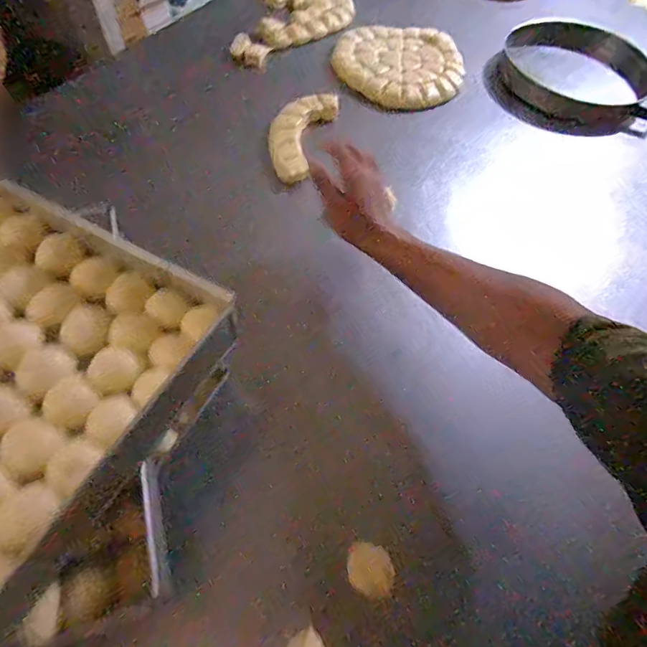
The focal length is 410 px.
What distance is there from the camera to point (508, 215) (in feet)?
3.11

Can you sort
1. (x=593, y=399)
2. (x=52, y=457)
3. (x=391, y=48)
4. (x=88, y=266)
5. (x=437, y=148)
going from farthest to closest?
(x=391, y=48)
(x=437, y=148)
(x=88, y=266)
(x=593, y=399)
(x=52, y=457)

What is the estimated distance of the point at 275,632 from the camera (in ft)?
1.21

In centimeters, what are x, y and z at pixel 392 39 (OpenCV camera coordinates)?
(15.3, -62.8, 90.5)

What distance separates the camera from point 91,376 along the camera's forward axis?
34.6 centimetres

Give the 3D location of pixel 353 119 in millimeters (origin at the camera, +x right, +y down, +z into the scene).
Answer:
(58, -390, 784)

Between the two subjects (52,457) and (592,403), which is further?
(592,403)

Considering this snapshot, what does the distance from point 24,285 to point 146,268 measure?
10.7 centimetres

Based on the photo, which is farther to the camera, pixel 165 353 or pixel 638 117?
pixel 638 117

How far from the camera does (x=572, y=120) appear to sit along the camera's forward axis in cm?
87.0

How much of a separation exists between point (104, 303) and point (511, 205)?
880 mm

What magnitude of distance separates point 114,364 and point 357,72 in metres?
0.76

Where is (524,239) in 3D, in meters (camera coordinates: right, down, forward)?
(0.464, -0.193, 0.946)

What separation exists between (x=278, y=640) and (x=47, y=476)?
0.24 meters

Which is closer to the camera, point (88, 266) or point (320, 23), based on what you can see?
point (88, 266)

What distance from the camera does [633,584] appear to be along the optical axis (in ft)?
1.11

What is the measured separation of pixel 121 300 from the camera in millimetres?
384

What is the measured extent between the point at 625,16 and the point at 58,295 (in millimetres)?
1715

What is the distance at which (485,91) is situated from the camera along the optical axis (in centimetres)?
83.3

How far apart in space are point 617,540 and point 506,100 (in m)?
0.92

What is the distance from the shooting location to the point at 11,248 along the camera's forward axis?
403 mm

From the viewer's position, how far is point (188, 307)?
0.39 meters

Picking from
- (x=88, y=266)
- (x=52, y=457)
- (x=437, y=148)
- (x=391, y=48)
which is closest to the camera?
(x=52, y=457)
